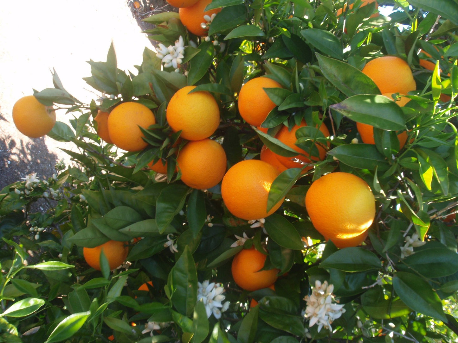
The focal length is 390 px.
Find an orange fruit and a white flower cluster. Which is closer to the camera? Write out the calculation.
Orange fruit: at (340, 206), depth ≈ 45.3 cm
White flower cluster: at (322, 306), depth ≈ 51.6 cm
Depths: 45.3 < 51.6
Closer to the camera: orange fruit
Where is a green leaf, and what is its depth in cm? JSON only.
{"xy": [372, 111], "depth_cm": 42.2}
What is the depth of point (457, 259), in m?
0.470
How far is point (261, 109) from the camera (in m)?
0.552
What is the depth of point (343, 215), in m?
0.453
